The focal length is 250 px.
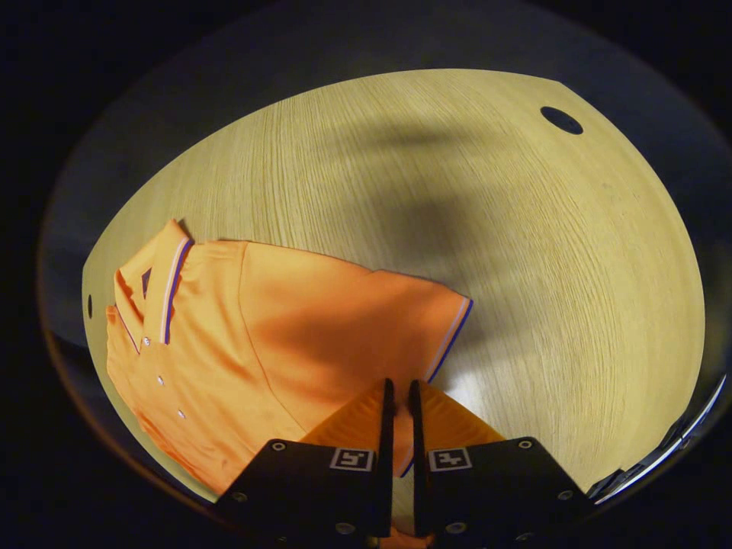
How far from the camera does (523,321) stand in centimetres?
12.1

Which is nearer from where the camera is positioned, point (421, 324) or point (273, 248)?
point (421, 324)

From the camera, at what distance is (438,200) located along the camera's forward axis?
14.4cm

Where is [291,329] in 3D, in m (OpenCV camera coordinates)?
(-0.046, 0.038, 0.142)

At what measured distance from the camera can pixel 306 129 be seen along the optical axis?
0.174 metres

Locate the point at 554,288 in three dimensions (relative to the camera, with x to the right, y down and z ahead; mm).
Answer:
(118, 9, 121)

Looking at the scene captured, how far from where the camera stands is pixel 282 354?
0.139m

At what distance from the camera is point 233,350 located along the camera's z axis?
13.5cm

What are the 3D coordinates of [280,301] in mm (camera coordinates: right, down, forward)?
(-54, 19, 146)

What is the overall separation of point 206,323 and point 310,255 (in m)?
0.094

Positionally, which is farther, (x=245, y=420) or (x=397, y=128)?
(x=397, y=128)

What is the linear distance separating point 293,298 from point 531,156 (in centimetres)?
21.2

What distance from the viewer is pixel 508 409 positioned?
4.39 inches

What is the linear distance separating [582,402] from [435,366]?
128mm

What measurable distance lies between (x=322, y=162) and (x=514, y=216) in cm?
14.2

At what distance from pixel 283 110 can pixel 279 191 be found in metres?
0.126

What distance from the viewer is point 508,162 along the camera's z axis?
141 mm

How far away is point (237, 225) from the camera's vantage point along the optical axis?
165mm

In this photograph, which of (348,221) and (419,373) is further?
(348,221)

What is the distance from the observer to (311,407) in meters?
0.131

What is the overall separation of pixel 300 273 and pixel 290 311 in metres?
0.027
